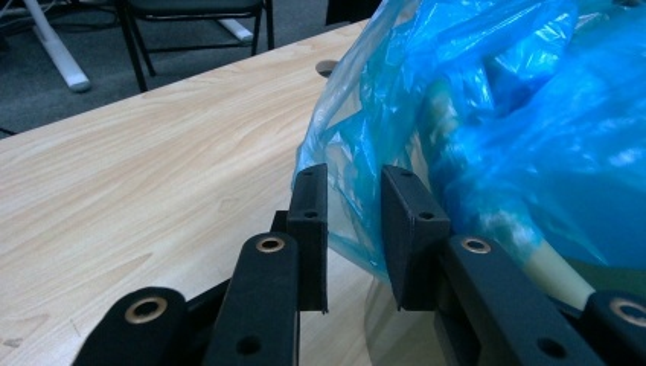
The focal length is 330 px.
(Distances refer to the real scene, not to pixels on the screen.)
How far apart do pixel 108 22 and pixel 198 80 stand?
5.291ft

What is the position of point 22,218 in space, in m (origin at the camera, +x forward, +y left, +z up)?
(0.266, 0.244, -0.029)

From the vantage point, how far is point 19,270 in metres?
0.24

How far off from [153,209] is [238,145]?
10.6 cm

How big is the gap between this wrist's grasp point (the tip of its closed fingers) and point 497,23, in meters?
0.09

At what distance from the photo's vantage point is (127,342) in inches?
1.98

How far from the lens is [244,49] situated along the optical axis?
156.8 cm

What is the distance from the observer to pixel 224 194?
306 millimetres

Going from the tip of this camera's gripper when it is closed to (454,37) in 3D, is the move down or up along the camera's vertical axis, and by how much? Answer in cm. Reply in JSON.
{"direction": "up", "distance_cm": 6.3}

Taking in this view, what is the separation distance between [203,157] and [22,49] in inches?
64.89

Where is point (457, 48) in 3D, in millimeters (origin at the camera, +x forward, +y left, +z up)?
(124, -51, 51)

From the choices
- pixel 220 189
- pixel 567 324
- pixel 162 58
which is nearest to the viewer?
pixel 567 324

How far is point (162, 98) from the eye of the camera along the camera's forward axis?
1.248 ft

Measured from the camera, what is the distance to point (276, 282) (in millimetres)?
60

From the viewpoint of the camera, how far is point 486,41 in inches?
4.89

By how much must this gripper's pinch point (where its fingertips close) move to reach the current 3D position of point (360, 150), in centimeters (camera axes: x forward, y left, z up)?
(0.5, -0.4, 1.9)

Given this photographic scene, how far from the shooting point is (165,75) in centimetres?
137.5

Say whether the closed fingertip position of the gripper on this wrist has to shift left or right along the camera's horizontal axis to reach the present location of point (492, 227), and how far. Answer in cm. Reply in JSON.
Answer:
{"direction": "right", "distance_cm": 3.7}

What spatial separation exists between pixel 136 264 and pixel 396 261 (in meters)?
0.24

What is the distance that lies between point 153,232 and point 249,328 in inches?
10.15

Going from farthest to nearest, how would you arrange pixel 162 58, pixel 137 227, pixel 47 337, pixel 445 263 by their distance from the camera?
pixel 162 58 > pixel 137 227 > pixel 47 337 > pixel 445 263

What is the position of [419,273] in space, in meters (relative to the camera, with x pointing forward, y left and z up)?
(0.079, -0.023, -0.022)

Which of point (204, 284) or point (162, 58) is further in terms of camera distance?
point (162, 58)

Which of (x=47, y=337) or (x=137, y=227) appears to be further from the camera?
(x=137, y=227)

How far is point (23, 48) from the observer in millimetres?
1392

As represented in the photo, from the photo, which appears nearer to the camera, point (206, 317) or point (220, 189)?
point (206, 317)

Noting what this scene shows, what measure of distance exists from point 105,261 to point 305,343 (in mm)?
165
